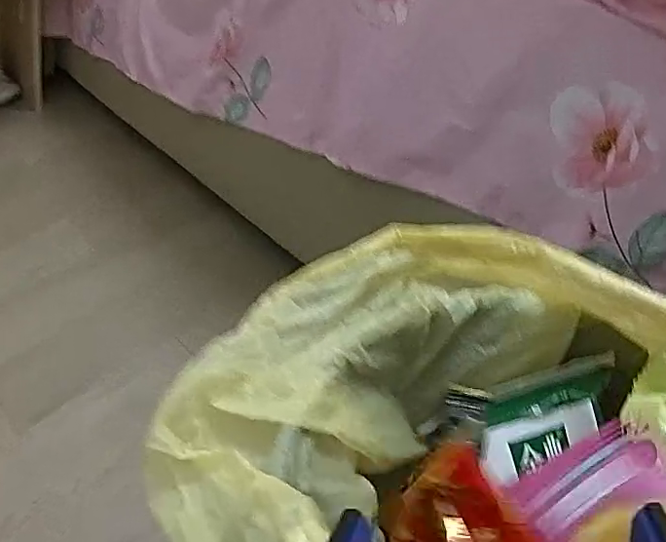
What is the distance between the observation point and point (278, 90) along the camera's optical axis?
0.82 m

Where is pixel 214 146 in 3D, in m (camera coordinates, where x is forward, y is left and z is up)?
(0.989, 0.206, 0.211)

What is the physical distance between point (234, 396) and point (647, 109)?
459 millimetres

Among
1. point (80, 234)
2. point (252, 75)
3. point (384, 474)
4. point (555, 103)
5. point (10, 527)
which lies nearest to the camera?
point (384, 474)

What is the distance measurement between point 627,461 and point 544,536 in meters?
0.04

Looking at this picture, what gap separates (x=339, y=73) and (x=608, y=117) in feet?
1.14

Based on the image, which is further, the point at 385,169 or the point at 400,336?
the point at 385,169

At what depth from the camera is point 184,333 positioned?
33.44 inches

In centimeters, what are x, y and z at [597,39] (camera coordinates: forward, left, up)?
(48.2, -22.4, 22.1)

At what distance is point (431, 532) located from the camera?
17.5 cm

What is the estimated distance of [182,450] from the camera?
16.3cm

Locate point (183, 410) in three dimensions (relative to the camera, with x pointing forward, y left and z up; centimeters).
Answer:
(17.1, 4.6, -3.9)

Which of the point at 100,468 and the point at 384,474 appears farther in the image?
the point at 100,468

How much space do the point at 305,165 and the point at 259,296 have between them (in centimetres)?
21.4

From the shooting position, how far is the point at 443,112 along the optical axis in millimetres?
634

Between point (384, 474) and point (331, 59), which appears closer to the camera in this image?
point (384, 474)

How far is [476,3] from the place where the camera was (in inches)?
22.10

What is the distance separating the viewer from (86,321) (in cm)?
85.1

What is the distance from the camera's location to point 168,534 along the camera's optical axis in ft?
0.49

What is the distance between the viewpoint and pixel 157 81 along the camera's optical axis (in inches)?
40.90

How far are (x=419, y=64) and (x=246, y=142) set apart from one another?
0.36 m

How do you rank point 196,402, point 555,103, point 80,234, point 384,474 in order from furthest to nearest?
point 80,234 → point 555,103 → point 384,474 → point 196,402

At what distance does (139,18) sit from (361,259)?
998mm
